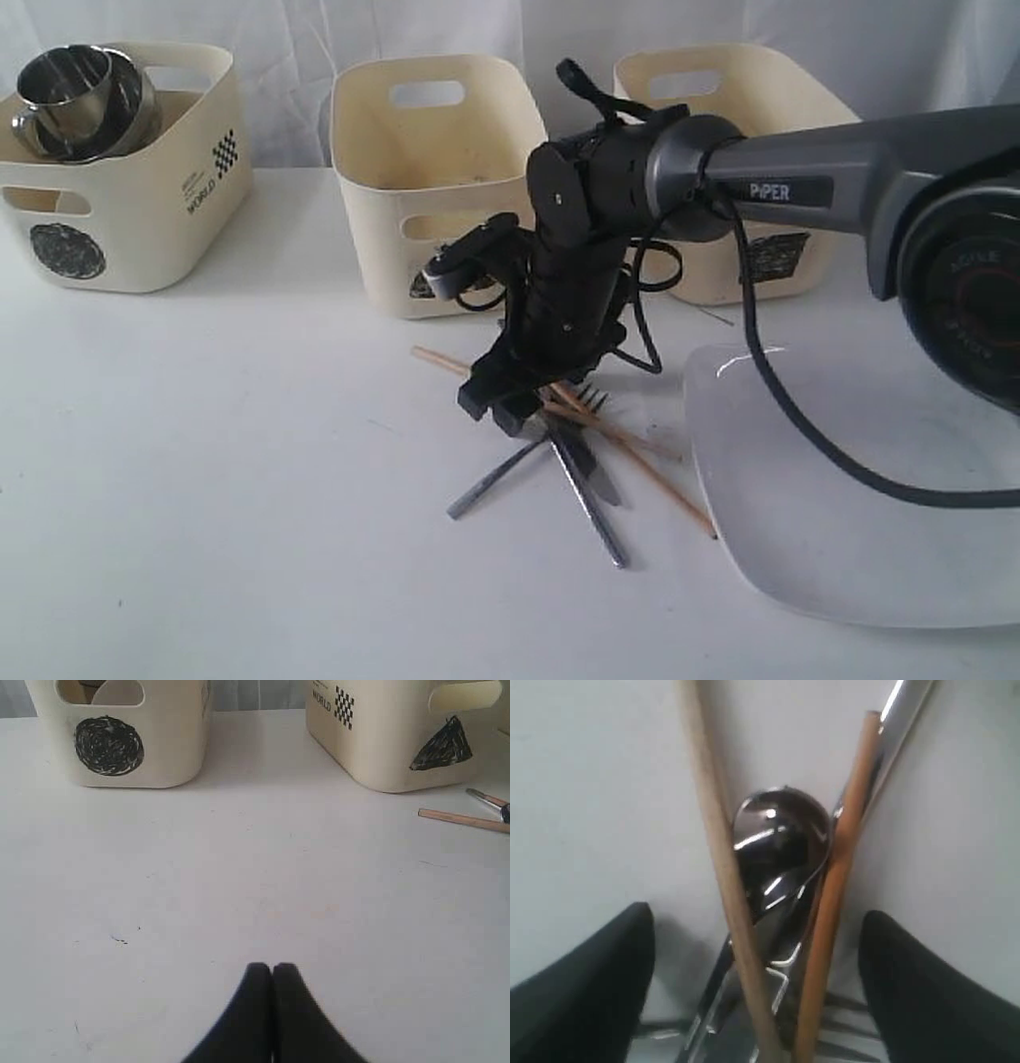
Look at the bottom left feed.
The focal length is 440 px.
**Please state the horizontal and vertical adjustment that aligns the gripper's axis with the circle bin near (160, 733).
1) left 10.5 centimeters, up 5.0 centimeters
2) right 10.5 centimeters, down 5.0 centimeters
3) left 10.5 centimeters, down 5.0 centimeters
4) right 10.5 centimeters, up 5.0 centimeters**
1

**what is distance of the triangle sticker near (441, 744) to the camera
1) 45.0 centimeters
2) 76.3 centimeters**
1

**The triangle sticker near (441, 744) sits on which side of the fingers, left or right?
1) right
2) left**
1

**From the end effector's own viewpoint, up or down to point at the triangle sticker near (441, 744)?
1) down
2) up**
2

